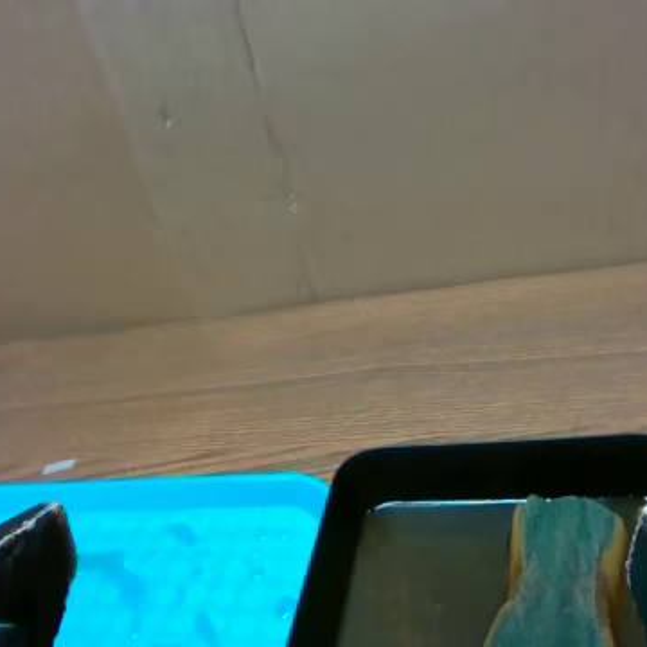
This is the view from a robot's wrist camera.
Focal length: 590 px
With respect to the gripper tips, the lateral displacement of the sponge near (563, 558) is 9.6 centimeters to the right.
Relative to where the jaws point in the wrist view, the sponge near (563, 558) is 13.5 centimeters down.
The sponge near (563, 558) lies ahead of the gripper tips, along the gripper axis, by 12.3 centimeters.
